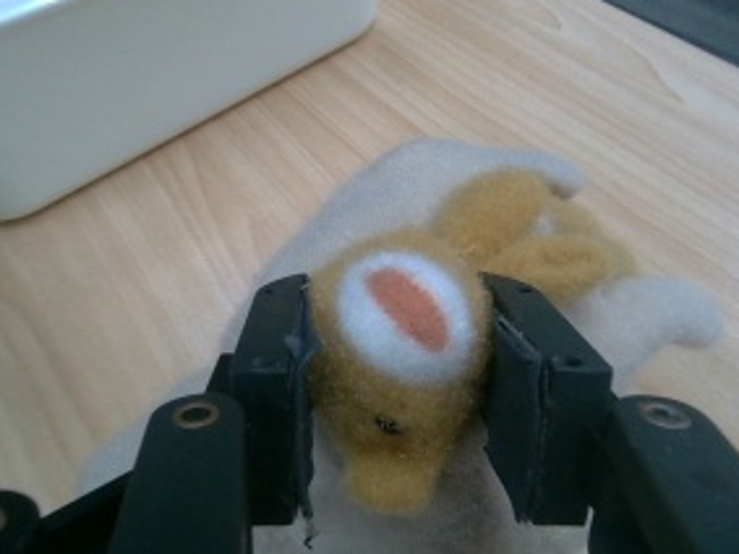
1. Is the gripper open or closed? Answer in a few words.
Closed around a fuzzy toy.
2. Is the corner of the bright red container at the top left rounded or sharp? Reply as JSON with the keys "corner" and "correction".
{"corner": "rounded", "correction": "The container at the top left is off-white, not bright red."}
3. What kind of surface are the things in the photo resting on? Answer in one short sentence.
They are on a light surface with a wood-grain pattern.
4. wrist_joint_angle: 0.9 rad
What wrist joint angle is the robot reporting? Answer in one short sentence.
The wrist joint angle is 0.9 rad.
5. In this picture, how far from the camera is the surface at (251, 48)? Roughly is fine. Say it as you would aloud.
Twenty-nine centimetres.
